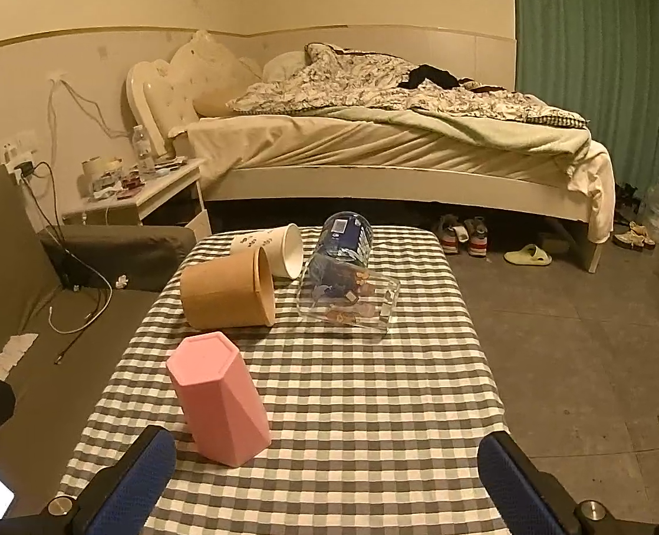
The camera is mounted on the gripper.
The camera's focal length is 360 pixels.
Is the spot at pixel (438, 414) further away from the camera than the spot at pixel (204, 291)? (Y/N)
N
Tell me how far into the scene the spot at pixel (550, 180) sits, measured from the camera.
The estimated depth of the spot at pixel (550, 180) from the camera is 49.9 in.
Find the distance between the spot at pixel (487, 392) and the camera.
In this image, the depth of the spot at pixel (487, 392) is roughly 11.7 in.
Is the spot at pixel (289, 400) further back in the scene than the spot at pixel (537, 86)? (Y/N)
N
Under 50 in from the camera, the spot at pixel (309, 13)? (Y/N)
N
